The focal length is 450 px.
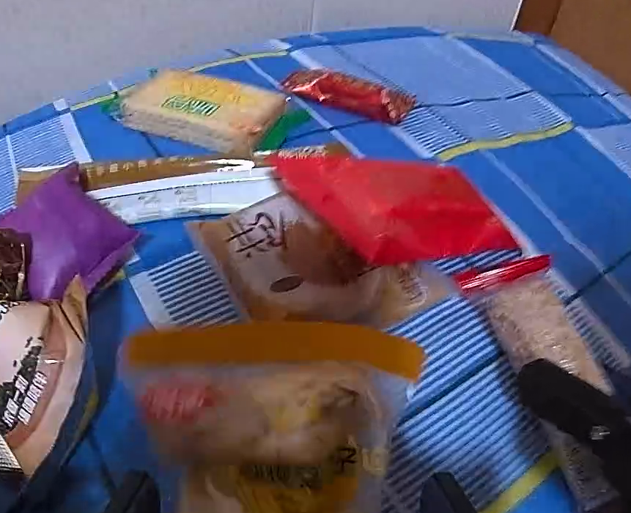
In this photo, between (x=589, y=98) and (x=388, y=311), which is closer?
(x=388, y=311)

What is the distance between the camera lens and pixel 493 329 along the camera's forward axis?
0.169m

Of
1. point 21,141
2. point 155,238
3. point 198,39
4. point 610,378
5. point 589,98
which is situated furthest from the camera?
point 589,98

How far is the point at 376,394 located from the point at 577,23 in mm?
761

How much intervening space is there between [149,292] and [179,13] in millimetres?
263

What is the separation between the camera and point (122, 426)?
13.1 cm

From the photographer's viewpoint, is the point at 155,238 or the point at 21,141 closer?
the point at 155,238

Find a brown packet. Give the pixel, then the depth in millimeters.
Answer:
(21, 372), 108 millimeters

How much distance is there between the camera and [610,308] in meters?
0.195

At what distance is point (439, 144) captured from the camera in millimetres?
261

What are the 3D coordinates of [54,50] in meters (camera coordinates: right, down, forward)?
(-0.186, -0.165, 0.270)

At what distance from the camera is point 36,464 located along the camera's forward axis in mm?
104

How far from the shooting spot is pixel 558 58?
1.487ft

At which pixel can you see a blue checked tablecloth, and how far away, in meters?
(556, 152), 0.285 meters

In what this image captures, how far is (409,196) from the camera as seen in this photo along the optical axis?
0.176 metres

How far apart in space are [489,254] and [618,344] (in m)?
0.080

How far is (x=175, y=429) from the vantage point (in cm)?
10.5

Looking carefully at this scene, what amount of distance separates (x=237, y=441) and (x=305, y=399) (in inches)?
0.78

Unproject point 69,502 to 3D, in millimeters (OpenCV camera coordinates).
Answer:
(-79, 75, 111)

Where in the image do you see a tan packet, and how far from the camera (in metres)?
(292, 270), 0.151 metres
